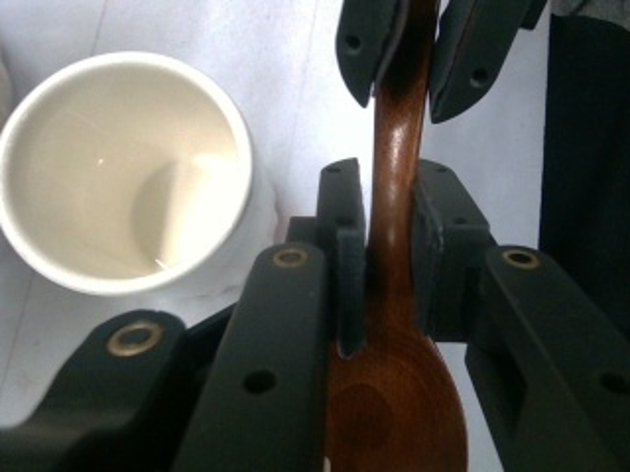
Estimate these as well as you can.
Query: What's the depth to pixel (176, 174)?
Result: approx. 6.8 inches
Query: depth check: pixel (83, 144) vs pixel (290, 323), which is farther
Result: pixel (83, 144)
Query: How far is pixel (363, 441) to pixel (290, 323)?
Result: approx. 2.0 inches
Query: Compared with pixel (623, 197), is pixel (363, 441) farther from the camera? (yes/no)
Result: no
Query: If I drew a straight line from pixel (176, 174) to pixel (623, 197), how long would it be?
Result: approx. 9.7 inches
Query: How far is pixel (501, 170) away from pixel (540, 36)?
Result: approx. 2.7 inches
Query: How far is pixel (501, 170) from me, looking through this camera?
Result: approx. 7.0 inches
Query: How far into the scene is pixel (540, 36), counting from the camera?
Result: approx. 7.4 inches
